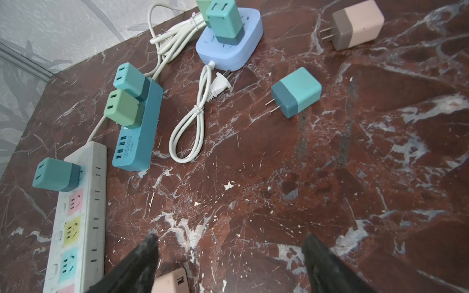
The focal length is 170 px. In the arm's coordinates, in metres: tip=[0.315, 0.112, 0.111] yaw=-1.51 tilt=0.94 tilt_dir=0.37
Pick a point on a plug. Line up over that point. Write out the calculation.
Plug: pixel (297, 90)
Spot straight below the gripper: (263, 232)
Gap right in the picture ≈ 0.060 m
Gap up in the picture ≈ 0.143 m
Picture right, in the arm's axes = (cos(yaw), sin(yaw)) = (cos(-1.51), sin(-1.51)) = (0.061, -0.998)
Picture up, in the arm's axes = (-sin(yaw), cos(yaw)) = (0.998, 0.061)
Move = gap right * picture right + gap up * picture up = 0.060 * (0.061, -0.998) + 0.143 * (0.998, 0.061) = (0.146, -0.051) m
Goal = tip + move = (0.315, 0.112) + (0.146, -0.051) = (0.461, 0.061) m
Distance to move = sqrt(0.146^2 + (-0.051)^2) = 0.155 m
Lined up already (within 0.02 m)? 0.155 >= 0.02, so no
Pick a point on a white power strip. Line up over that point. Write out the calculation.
White power strip: pixel (75, 263)
Spot straight below the gripper: (263, 232)
Gap right in the picture ≈ -0.255 m
Gap up in the picture ≈ -0.036 m
Picture right, in the arm's axes = (cos(yaw), sin(yaw)) = (cos(-1.51), sin(-1.51)) = (0.061, -0.998)
Picture up, in the arm's axes = (-sin(yaw), cos(yaw)) = (0.998, 0.061)
Move = gap right * picture right + gap up * picture up = -0.255 * (0.061, -0.998) + (-0.036) * (0.998, 0.061) = (-0.051, 0.252) m
Goal = tip + move = (0.315, 0.112) + (-0.051, 0.252) = (0.264, 0.364) m
Distance to move = sqrt((-0.051)^2 + 0.252^2) = 0.257 m
Lined up already (within 0.02 m)? 0.257 >= 0.02, so no
